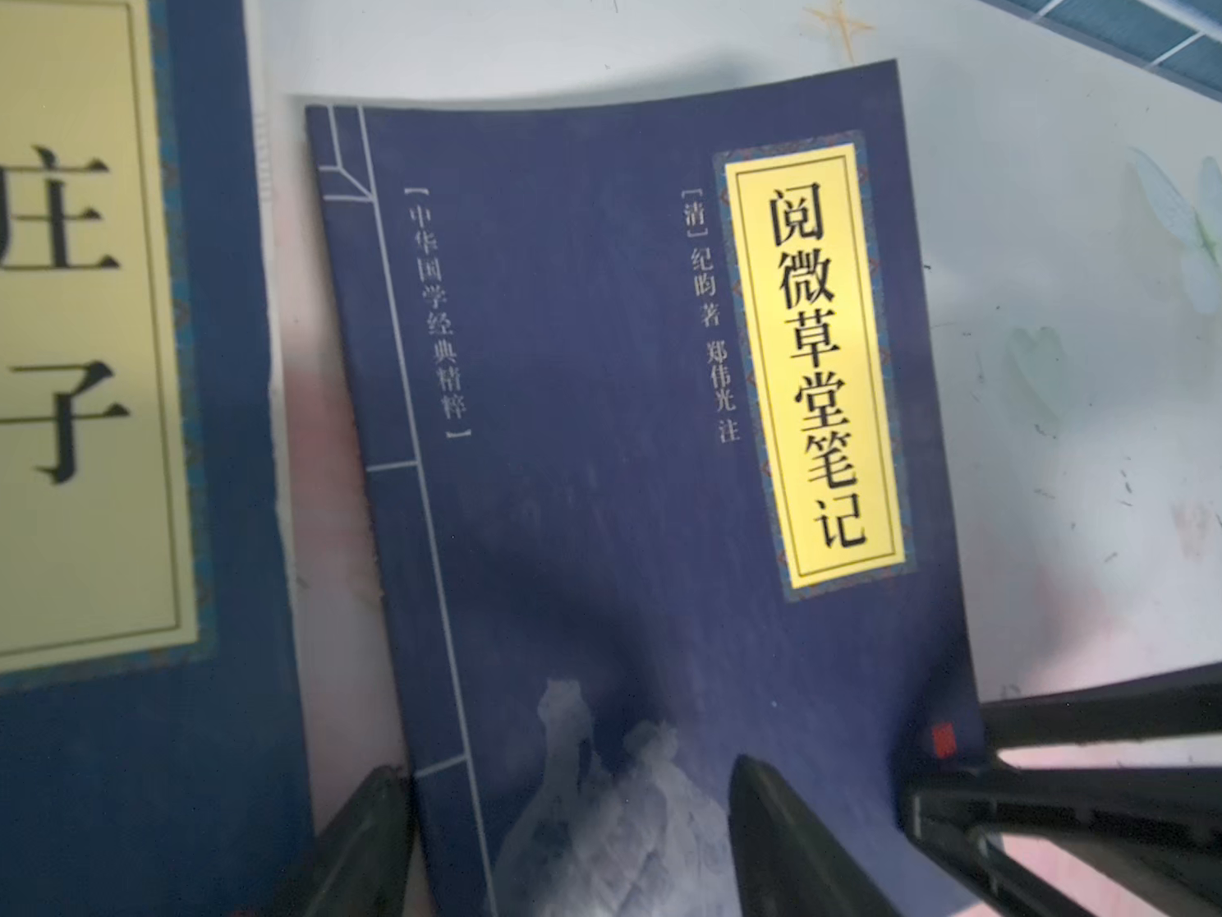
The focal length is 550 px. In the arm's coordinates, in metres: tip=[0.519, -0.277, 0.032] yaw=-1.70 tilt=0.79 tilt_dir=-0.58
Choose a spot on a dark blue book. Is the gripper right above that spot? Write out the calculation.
Dark blue book: at (629, 288)
Going straight down, the gripper lands at: (553, 756)
Gap right in the picture ≈ 0.013 m
Gap up in the picture ≈ 0.087 m
Picture right, in the arm's axes = (cos(yaw), sin(yaw)) = (cos(-1.70), sin(-1.70)) = (-0.129, -0.992)
Picture up, in the arm's axes = (-sin(yaw), cos(yaw)) = (0.992, -0.129)
Move = gap right × picture right + gap up × picture up = 0.013 × (-0.129, -0.992) + 0.087 × (0.992, -0.129) = (0.085, -0.024) m
Goal = tip + move = (0.519, -0.277) + (0.085, -0.024) = (0.604, -0.301) m
Distance to move = √(0.085² + (-0.024)²) = 0.088 m
Lined up (within 0.02 m)? 0.088 ≥ 0.02, so no
